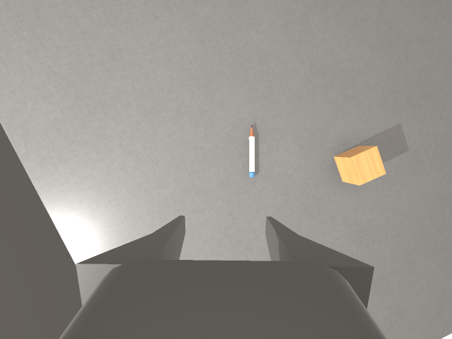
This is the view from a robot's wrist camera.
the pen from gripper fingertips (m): 0.259
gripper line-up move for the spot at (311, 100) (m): 0.140 to the right and 0.081 up
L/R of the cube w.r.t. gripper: right
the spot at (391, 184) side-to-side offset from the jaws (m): 0.293 to the right
